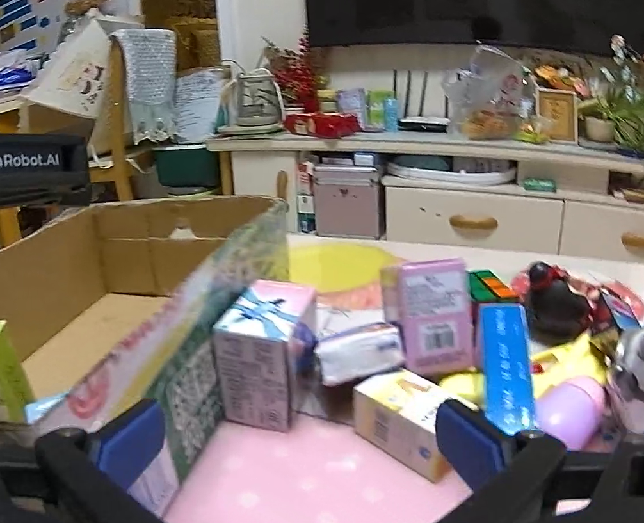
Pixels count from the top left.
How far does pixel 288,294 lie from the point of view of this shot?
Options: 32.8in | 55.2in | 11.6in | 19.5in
11.6in
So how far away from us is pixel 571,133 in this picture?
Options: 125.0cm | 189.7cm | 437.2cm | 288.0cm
125.0cm
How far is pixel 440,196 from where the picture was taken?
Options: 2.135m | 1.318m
1.318m
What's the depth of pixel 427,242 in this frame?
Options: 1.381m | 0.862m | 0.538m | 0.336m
1.381m
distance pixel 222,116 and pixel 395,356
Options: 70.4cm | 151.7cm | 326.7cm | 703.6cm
151.7cm
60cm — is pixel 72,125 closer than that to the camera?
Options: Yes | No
No
